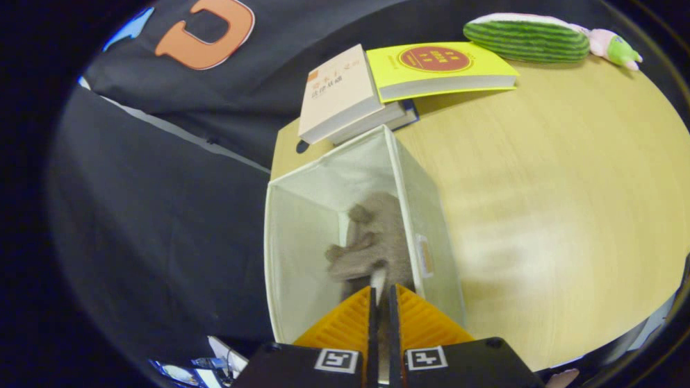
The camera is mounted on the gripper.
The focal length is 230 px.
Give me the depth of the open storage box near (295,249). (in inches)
The depth is 11.7 in.
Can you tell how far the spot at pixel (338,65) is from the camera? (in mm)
Maybe 439 mm.
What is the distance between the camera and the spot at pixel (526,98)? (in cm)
About 28.0 cm from the camera.
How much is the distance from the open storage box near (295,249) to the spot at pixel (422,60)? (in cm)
Roughly 42.1 cm in a straight line.
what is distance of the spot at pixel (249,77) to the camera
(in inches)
Looks like 21.4 in.
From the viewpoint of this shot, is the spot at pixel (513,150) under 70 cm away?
yes
